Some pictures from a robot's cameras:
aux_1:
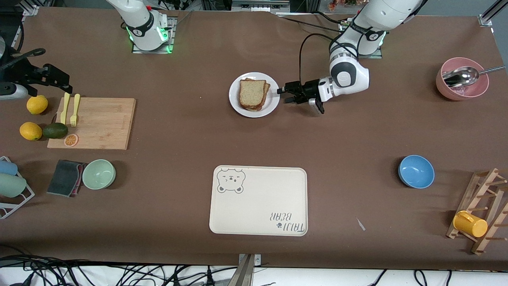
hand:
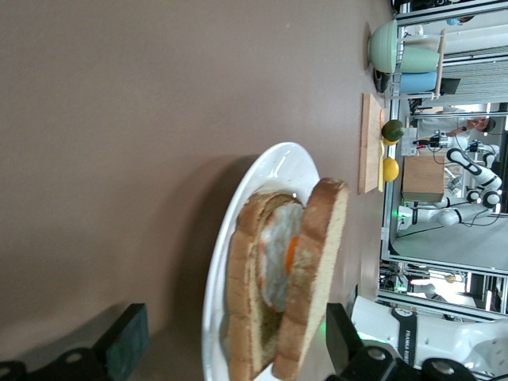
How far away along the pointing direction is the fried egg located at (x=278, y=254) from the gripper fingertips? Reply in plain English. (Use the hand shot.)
Around 7.5 centimetres to go.
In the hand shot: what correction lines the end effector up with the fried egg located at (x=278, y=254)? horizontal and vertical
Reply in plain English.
Translate 2.7 centimetres to the right and 0.9 centimetres up.
